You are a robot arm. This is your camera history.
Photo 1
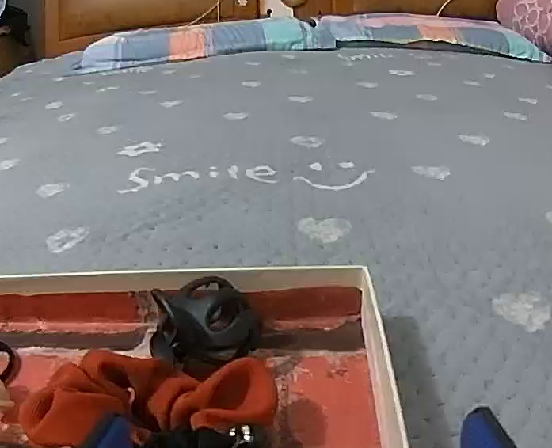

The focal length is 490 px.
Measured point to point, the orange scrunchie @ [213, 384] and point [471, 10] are 1648 mm apart.
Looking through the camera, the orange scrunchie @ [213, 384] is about 178 mm away.
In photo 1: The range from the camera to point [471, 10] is 1451 mm.
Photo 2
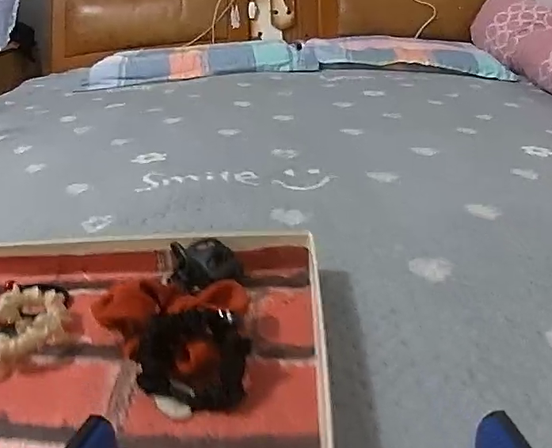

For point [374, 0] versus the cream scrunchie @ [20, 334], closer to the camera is the cream scrunchie @ [20, 334].
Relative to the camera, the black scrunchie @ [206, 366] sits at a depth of 267 mm.
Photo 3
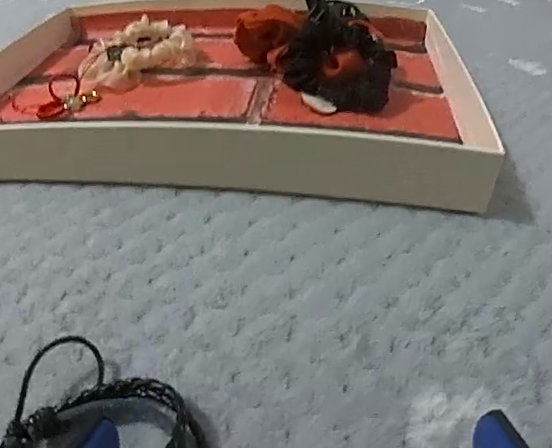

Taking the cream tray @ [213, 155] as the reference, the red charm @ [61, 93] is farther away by 108 mm.
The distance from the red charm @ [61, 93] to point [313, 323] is 263 mm.
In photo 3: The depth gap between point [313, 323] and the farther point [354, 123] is 104 mm.
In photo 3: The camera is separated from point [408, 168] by 205 mm.
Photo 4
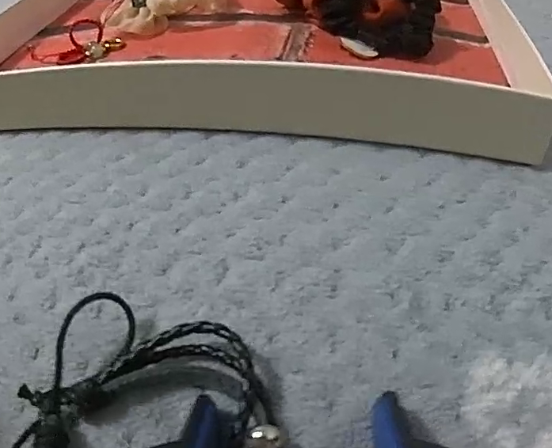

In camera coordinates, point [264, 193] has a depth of 181 mm.
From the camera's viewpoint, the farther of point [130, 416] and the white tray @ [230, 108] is the white tray @ [230, 108].
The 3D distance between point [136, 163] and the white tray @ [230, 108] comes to 45 mm.
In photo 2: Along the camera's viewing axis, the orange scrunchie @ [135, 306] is 277 mm out.
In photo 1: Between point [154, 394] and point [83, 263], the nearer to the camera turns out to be point [154, 394].
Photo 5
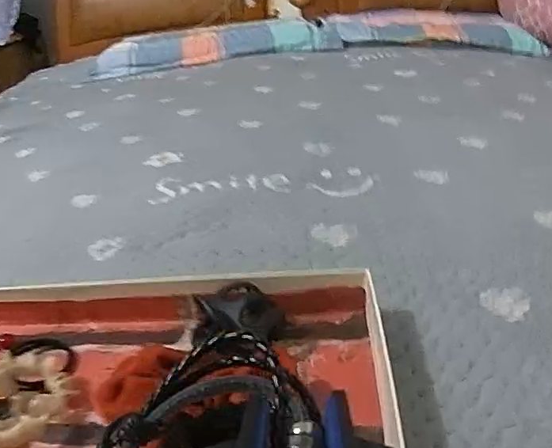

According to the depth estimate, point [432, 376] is 265 mm from the camera.
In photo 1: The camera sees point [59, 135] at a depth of 674 mm.
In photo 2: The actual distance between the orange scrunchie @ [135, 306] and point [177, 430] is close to 77 mm.
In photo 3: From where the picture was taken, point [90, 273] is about 188 mm away.
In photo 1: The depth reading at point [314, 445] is 189 mm.
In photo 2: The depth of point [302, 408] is 262 mm.
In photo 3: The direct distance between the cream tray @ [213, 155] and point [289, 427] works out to 123 mm.
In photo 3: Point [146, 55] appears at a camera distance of 305 mm.
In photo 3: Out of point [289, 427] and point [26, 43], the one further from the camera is point [26, 43].
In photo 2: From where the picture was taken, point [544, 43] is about 1194 mm away.
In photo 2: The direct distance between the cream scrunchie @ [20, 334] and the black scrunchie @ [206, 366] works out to 141 mm.
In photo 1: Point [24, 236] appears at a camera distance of 391 mm.
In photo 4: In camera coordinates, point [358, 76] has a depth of 179 mm.
